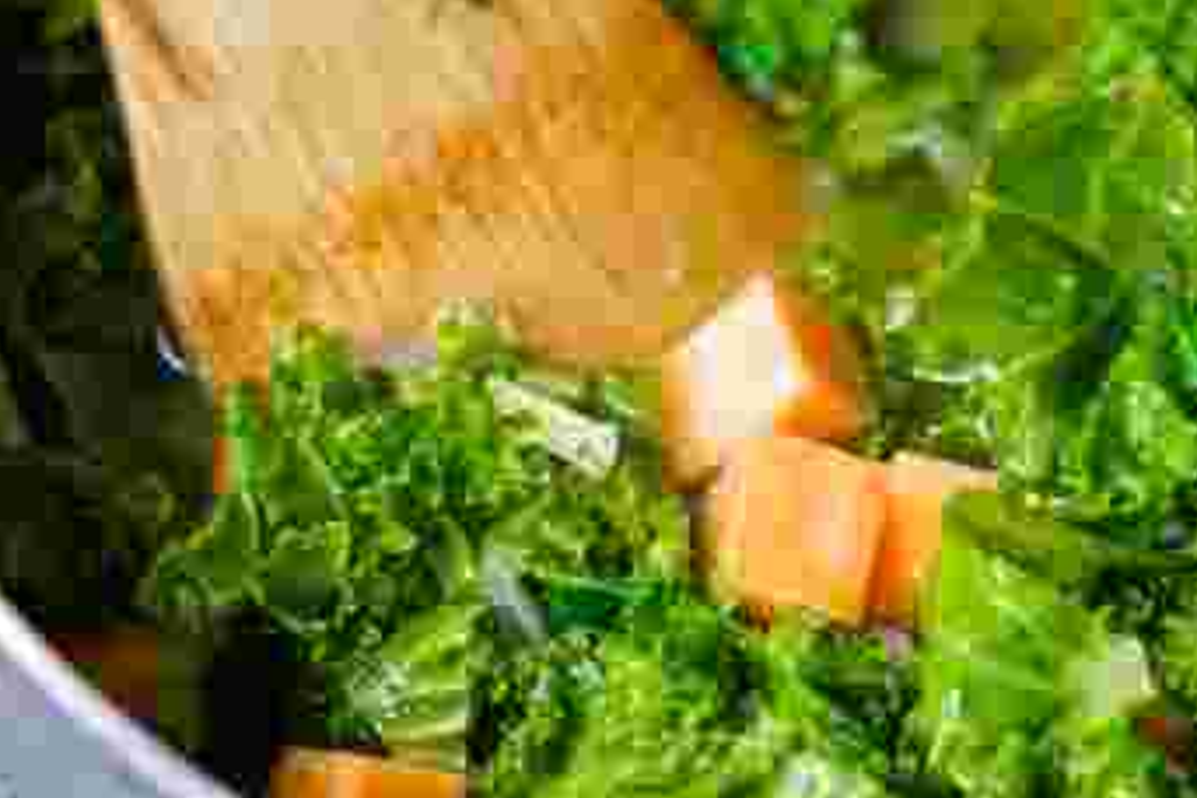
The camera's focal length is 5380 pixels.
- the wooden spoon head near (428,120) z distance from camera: 47.9 cm
